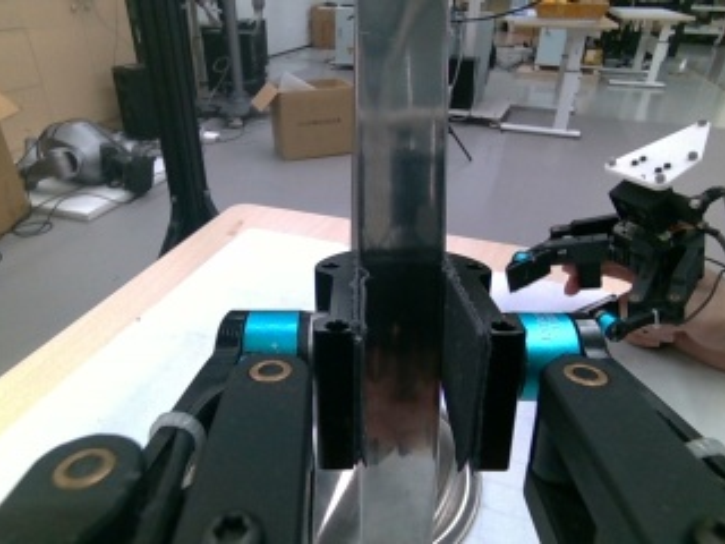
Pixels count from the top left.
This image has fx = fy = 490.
[request] Say the depth of point [615, 218]. No need to be exact. Write numbers in words.
[reply] Thirty-nine centimetres.
[request] So is point [220, 311] further from the camera than 21 centimetres, would you say? (yes/no)
[reply] Yes.
[request] What is the depth value of point [492, 230]? No need to be exact. Write numbers in words.
[reply] Two hundred eight centimetres.
[request] Who's farther from the camera here, point [60, 259] or point [470, 209]?
[reply] Point [470, 209].
